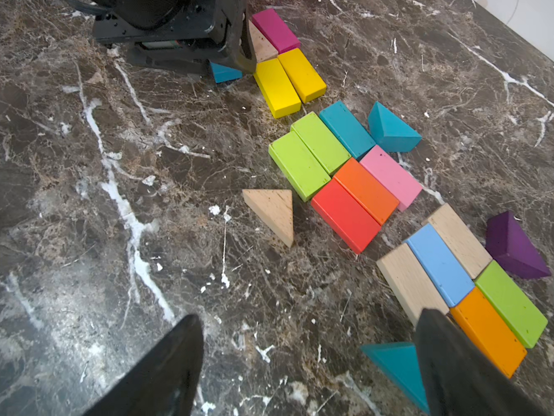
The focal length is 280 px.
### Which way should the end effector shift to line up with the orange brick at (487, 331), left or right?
right

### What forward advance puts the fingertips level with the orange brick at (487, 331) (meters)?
around 0.084 meters

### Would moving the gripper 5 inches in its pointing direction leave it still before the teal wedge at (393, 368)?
no

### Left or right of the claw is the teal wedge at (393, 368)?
right

